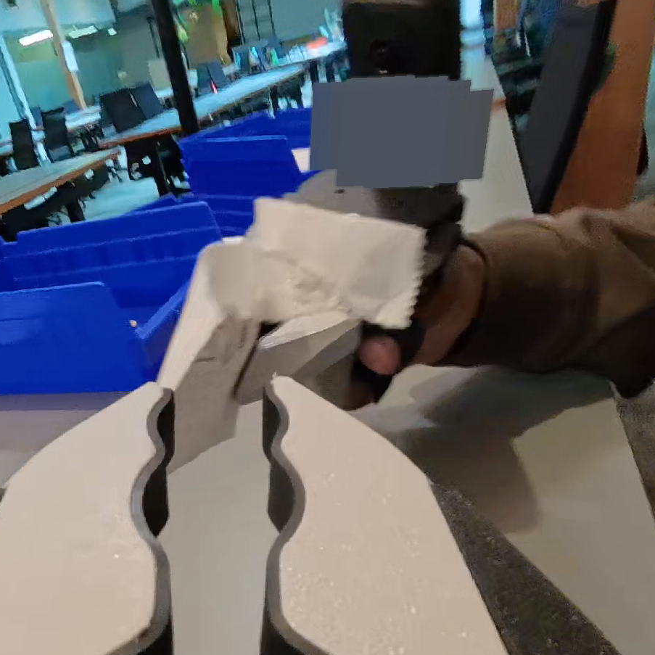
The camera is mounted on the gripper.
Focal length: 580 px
Need to know how much deeper the bench seen at (526, 459) is than the white paper bag seen at (286, 292). Give it in millimeters. No need to be exact. Leave out the unit. -> 142
So which is further, pixel (630, 307) or pixel (71, 614)? -> pixel (630, 307)
pixel (204, 385) or pixel (492, 379) nearer to camera -> pixel (204, 385)
